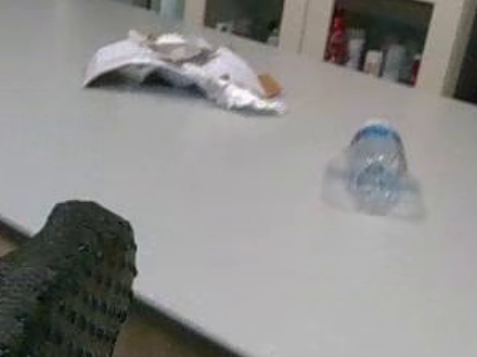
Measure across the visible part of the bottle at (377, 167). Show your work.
Physical span ≈ 5.1 cm
Edges: (348, 167), (405, 167)
Span in pixels = 405 - 348 = 57 px
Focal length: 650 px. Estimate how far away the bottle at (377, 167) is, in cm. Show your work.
Distance = focal length × physical span / span in pixels = 650 × 5.1 / 57 = 58.2 cm
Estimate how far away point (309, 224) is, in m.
0.488
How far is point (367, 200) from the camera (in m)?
0.547
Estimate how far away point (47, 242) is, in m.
0.085
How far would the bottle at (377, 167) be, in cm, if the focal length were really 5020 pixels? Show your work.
Distance = focal length × physical span / span in pixels = 5020 × 5.1 / 57 = 449.2 cm
